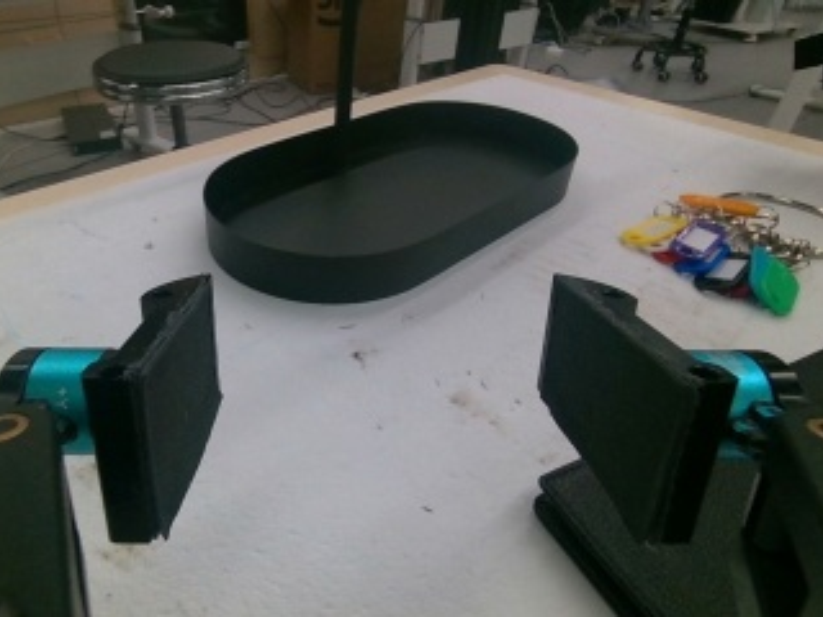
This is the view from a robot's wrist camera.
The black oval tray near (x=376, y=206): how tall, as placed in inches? 1.2
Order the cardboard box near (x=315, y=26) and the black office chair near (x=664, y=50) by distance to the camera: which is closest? cardboard box
